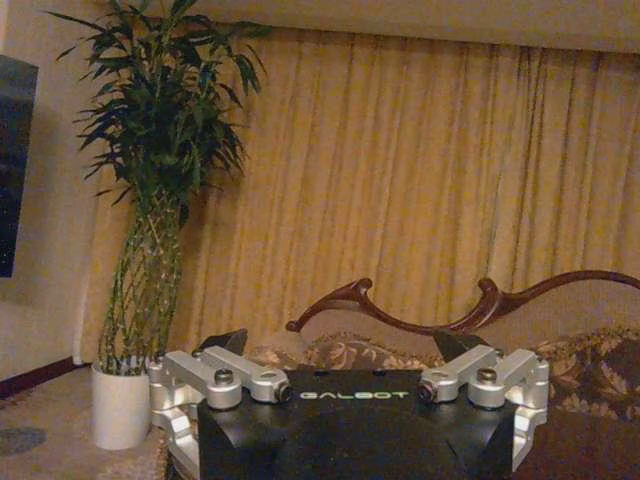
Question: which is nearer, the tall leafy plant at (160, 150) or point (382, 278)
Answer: The tall leafy plant at (160, 150) is in front.

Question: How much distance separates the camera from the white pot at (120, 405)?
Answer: Estimated at 173 centimetres.

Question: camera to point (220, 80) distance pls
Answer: Around 245 centimetres.

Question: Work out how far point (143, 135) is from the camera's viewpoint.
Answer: I'd say 167 centimetres.

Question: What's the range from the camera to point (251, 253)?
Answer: Around 247 centimetres.

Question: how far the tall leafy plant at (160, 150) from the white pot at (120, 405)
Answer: It comes to 115 centimetres.

